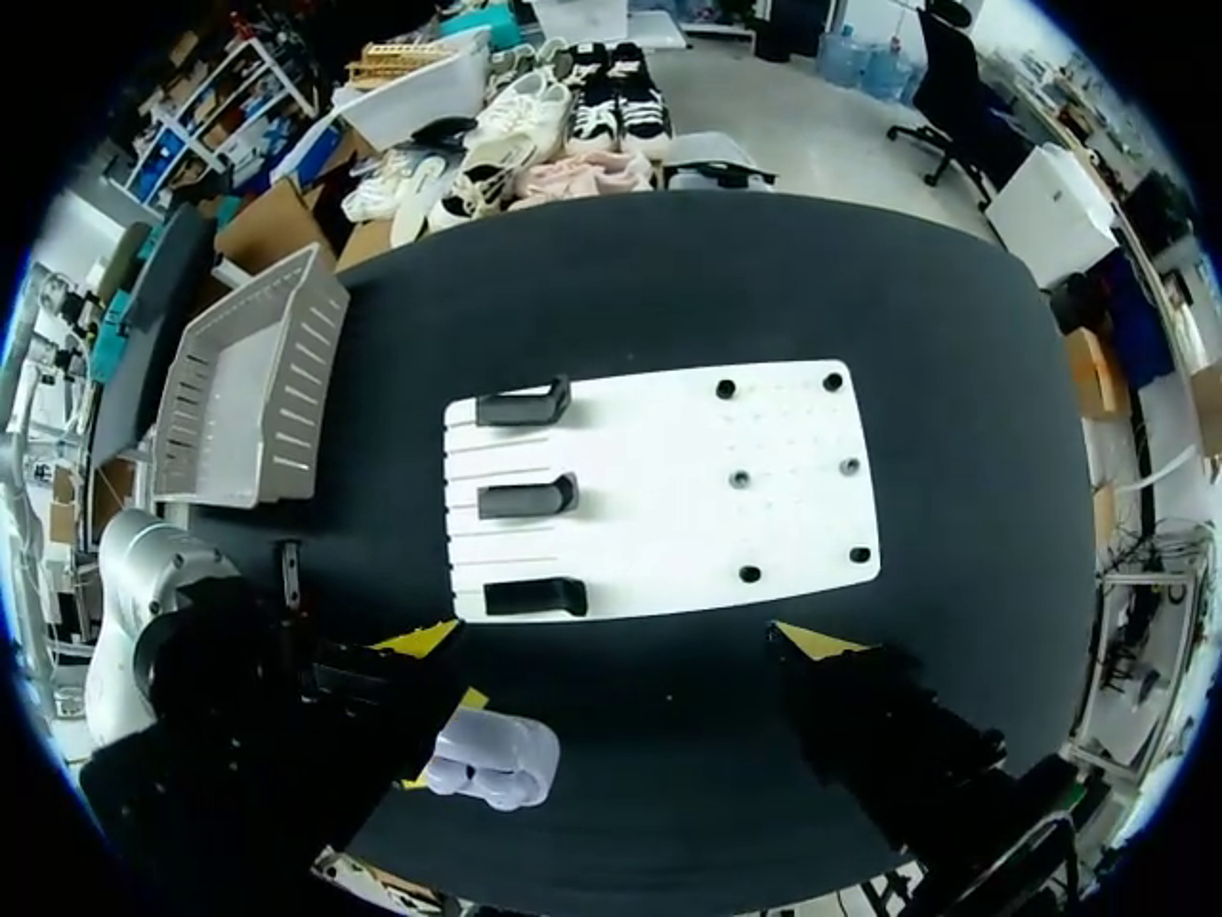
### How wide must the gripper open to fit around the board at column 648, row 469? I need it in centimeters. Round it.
Around 16 cm across.

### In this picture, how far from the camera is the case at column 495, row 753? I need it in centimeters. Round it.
Maybe 10 cm.

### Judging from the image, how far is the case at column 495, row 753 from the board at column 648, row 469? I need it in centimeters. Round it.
They're about 19 cm apart.

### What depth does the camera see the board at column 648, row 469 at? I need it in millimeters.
Around 259 mm.

